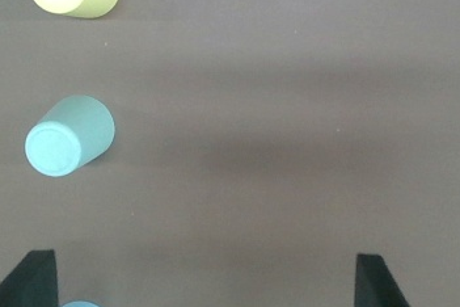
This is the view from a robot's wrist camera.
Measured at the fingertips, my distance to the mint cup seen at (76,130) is 366 millimetres.
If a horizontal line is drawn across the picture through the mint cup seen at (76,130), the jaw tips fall below it.
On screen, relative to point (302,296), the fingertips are higher.
